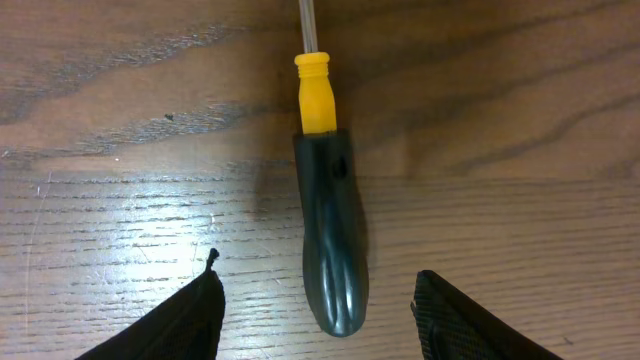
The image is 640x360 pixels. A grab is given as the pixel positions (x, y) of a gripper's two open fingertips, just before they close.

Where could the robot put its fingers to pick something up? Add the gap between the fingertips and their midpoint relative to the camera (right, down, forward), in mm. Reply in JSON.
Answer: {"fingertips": [[268, 204], [380, 193]], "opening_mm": 41, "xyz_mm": [3, 7, 117]}

